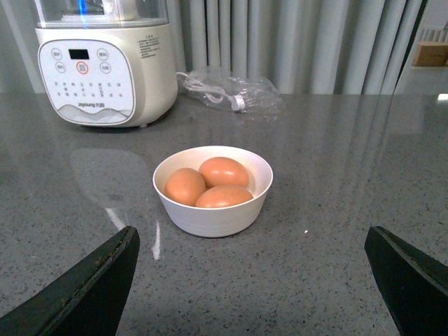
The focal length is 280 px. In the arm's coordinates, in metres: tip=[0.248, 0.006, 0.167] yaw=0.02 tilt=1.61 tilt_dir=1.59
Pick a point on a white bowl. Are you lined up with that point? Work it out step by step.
White bowl: at (211, 219)
Spot straight below the gripper: below the image
Gap right in the image ≈ -0.023 m
Gap up in the image ≈ 0.113 m
Image right, in the arm's axes = (cos(yaw), sin(yaw)) = (cos(0.02), sin(0.02)) = (1.000, 0.020)
Image up, in the arm's axes = (-sin(yaw), cos(yaw)) = (-0.020, 1.000)
Move = gap right × image right + gap up × image up = -0.023 × (1.000, 0.020) + 0.113 × (-0.020, 1.000) = (-0.025, 0.113) m
Target = tip + move = (0.248, 0.006) + (-0.025, 0.113) = (0.223, 0.119) m
Length of the move = √((-0.025)² + 0.113²) = 0.116 m
Lined up (within 0.02 m)? 0.116 ≥ 0.02, so no
